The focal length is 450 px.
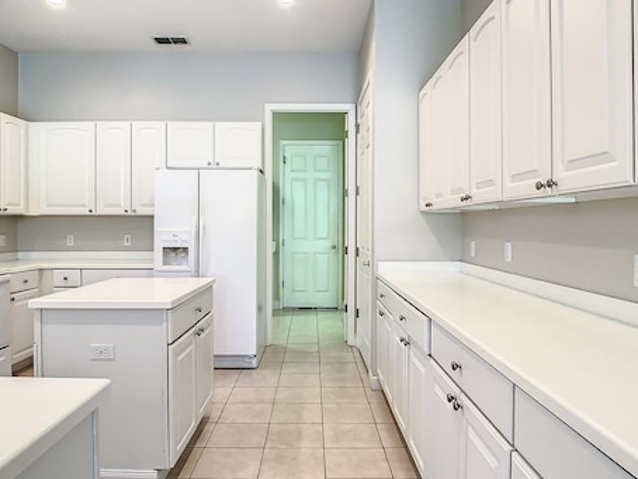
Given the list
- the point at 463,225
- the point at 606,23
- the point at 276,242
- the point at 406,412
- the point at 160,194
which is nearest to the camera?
the point at 606,23

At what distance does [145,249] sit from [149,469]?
2867 mm

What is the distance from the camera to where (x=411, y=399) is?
2108mm

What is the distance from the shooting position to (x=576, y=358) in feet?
3.72

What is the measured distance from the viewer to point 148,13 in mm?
3612

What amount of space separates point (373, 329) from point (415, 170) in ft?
4.00

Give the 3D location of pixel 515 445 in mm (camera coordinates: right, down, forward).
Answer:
(460, 486, 1065)

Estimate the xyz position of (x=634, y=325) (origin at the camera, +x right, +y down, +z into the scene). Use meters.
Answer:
(1.03, 0.28, 1.49)

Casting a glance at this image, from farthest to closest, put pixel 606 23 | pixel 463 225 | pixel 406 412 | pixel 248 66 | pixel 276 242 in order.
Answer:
1. pixel 276 242
2. pixel 248 66
3. pixel 463 225
4. pixel 406 412
5. pixel 606 23

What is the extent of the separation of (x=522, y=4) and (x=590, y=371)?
1.38 meters

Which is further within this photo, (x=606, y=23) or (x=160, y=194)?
(x=160, y=194)

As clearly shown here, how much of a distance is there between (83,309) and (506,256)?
2172mm

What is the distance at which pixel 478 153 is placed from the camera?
2179 millimetres

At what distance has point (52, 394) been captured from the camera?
829mm

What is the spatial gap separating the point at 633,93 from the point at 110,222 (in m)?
4.48

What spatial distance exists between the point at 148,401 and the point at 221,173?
2200 millimetres

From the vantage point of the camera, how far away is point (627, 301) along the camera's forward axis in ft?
5.07

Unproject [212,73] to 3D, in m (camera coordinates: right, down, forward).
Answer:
(-1.07, -1.67, 4.49)

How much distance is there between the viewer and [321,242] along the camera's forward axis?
6.55 m

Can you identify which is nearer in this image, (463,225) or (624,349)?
(624,349)

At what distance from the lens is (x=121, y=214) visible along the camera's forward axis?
14.1 ft

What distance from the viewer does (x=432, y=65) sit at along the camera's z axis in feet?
10.8

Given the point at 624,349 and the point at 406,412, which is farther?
the point at 406,412
